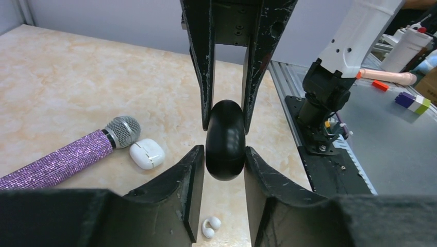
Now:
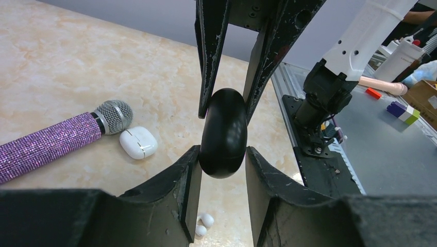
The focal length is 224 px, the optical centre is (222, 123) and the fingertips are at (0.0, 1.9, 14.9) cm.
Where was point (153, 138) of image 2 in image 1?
[161, 148]
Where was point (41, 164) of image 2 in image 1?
[61, 180]
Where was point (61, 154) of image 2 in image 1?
[78, 170]
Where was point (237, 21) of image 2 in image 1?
[225, 41]
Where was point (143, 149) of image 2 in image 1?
[151, 159]
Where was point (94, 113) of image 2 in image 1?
[104, 130]
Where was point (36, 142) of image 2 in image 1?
[56, 160]
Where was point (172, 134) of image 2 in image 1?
[179, 143]
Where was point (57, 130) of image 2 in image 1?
[73, 148]
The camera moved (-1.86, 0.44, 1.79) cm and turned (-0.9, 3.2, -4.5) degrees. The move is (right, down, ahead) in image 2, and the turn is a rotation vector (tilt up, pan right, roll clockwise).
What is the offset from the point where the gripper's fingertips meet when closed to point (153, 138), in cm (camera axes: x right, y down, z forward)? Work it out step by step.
In image 1: (161, 148)
Lens distortion: small
Without the rotation = (161, 148) rotated by (0.9, -3.2, 4.5) degrees = (146, 139)
Disparity in x = 146 - 153 = -7 px, too small to triangulate
Estimated depth ~ 33.7 cm
Right of the camera = (x - centre x) * depth / focal length = (153 - 222) * 33.7 / 224 = -10.4 cm
Down from the camera = (y - centre y) * depth / focal length = (138 - 123) * 33.7 / 224 = 2.3 cm
From the fingertips = (right, down, depth) - fingertips = (-10.4, 2.3, 33.7) - (0.0, 1.9, 14.9) = (-10.4, 0.4, 18.8) cm
Would the fingertips close on that exact spot? no
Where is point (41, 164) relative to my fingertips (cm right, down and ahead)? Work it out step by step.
In image 1: (61, 180)
Lens distortion: small
Without the rotation = (61, 180) rotated by (0.9, -3.2, 4.5) degrees = (38, 165)
Disparity in x = 38 - 41 = -3 px, too small to triangulate
Estimated depth ~ 26.4 cm
Right of the camera ~ -21.7 cm
Down from the camera ~ 5.0 cm
From the fingertips = (right, down, depth) - fingertips = (-21.7, 5.0, 26.4) - (0.0, 1.9, 14.9) = (-21.7, 3.1, 11.5) cm
Would the fingertips close on that exact spot? no
